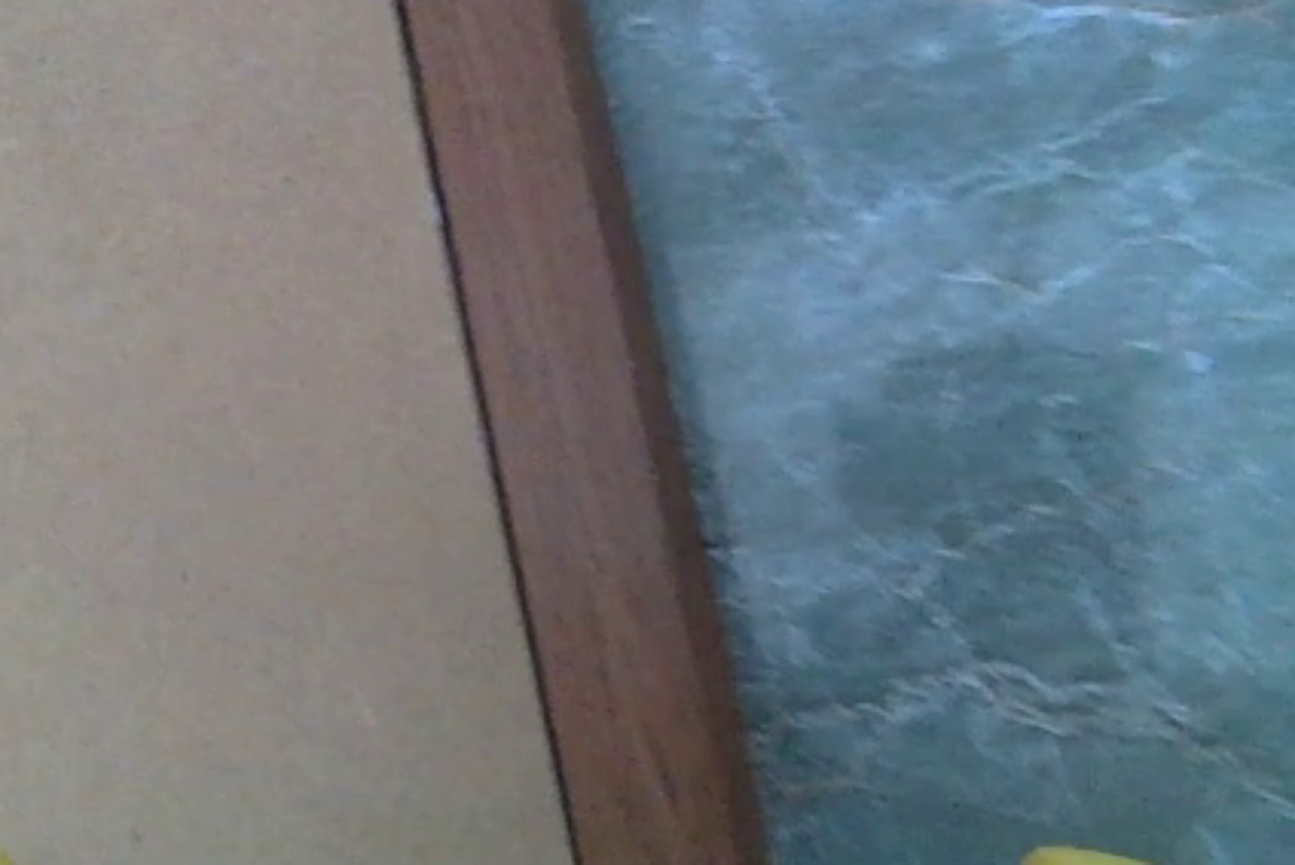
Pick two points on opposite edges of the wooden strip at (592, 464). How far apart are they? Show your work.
Actual span ≈ 1.9 cm
Edge pixels: (501, 484), (678, 447)
Span in pixels = sqrt((678 - 501)^2 + (484 - 447)^2) = 181 px
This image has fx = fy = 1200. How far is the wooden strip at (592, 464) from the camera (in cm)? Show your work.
Depth = focal length * actual span / span in pixels = 1200 * 1.9 / 181 = 12.6 cm
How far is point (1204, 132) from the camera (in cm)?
10.9
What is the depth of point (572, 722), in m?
0.13
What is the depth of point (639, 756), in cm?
12.3
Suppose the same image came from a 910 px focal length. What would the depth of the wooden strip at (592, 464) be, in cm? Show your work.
Depth = focal length * actual span / span in pixels = 910 * 1.9 / 181 = 9.6 cm
